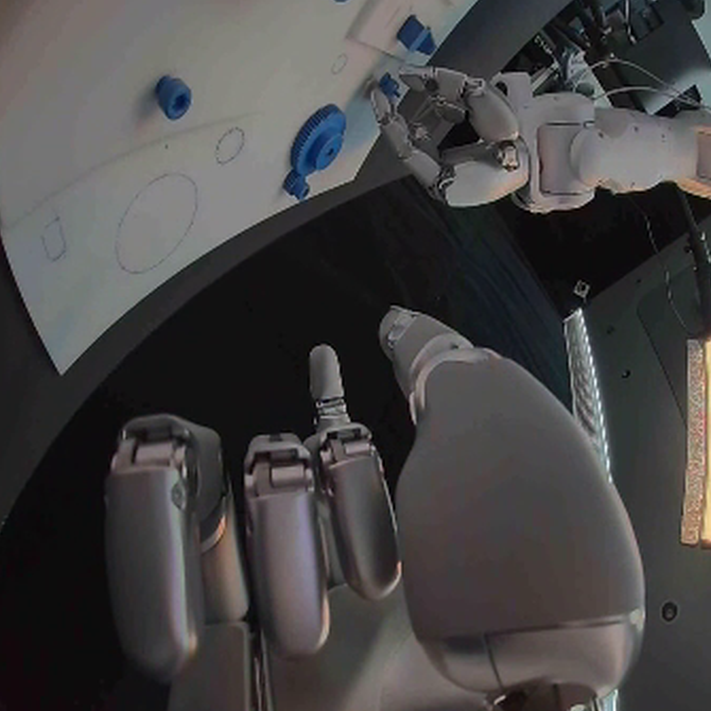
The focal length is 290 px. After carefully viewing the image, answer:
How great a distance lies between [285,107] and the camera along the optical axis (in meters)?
0.183

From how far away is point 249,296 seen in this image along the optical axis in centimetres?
34.0

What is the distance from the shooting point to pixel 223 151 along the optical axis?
0.558 ft

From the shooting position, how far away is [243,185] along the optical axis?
0.213 m

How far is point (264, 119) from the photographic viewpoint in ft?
0.581

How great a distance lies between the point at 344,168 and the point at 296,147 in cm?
14.7

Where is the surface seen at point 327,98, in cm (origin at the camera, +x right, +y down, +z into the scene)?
(-3.0, -17.5, 21.3)

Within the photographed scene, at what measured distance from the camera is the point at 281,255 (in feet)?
1.264

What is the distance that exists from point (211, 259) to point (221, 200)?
9.1cm

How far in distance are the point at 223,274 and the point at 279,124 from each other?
16.7 cm

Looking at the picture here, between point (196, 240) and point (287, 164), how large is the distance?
0.316 feet

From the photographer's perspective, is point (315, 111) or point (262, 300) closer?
point (315, 111)

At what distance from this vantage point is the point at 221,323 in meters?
0.309

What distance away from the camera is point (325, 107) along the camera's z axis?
0.220 meters

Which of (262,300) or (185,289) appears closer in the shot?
(185,289)

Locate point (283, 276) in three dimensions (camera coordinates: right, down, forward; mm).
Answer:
(-98, -86, 383)

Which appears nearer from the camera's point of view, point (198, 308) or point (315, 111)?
point (315, 111)

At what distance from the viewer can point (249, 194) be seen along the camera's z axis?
0.229 metres

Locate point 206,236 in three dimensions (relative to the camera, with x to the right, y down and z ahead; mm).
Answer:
(-124, -81, 220)

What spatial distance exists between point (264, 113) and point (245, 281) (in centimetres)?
18.9

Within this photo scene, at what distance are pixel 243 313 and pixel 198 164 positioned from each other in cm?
18.4
